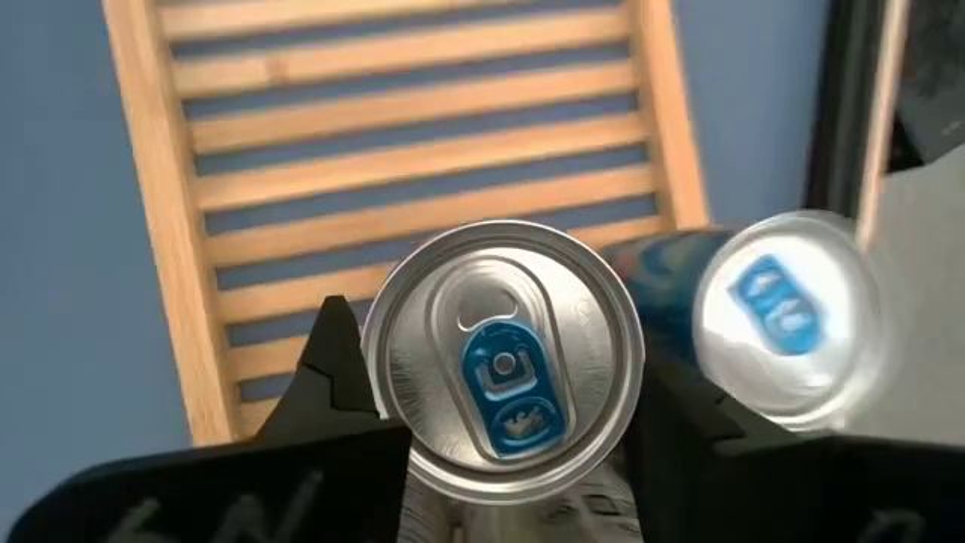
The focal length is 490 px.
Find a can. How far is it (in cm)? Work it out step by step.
Position in the image: (504, 338)
Endpoints: (443, 234), (570, 483)
Size in the image = √((570 − 443)² + (483 − 234)²) = 280 px
Physical size ≈ 5.4 cm
Distance from the camera = focal length × physical size ÷ size in the image = 490 × 5.4 ÷ 280 = 9.4 cm
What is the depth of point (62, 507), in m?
0.038
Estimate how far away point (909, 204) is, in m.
0.262
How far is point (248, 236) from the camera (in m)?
0.228
